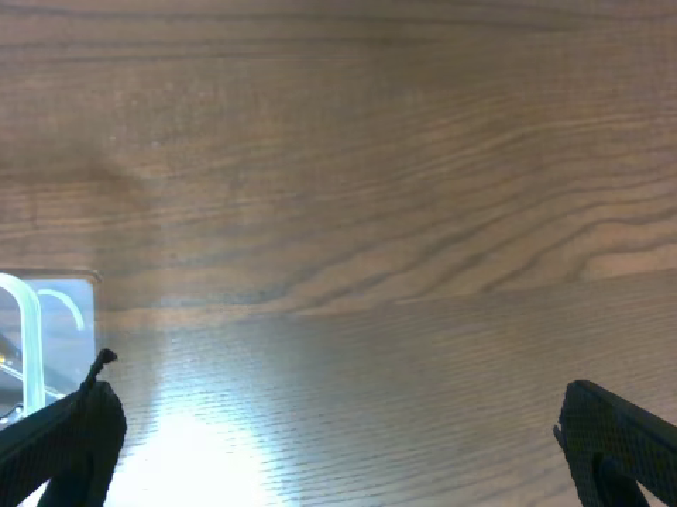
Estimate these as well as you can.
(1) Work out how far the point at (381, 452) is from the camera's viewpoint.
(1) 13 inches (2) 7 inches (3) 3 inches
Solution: (1) 13 inches
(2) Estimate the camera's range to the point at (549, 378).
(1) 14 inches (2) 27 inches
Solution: (1) 14 inches
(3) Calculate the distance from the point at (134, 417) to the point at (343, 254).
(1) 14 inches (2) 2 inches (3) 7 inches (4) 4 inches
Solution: (3) 7 inches
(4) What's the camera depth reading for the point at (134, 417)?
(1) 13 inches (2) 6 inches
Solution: (1) 13 inches
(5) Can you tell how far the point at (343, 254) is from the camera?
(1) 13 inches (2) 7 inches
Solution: (1) 13 inches
